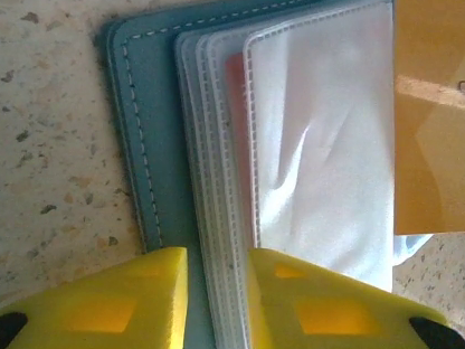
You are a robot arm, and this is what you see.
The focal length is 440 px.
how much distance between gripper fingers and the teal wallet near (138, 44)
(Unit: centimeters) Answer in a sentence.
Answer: Right now, the teal wallet near (138, 44) is 5.0 cm from the gripper tips.
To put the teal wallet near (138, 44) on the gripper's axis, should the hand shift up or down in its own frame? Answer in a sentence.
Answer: To aim directly at the teal wallet near (138, 44), the end effector must shift, in its own frame, up.
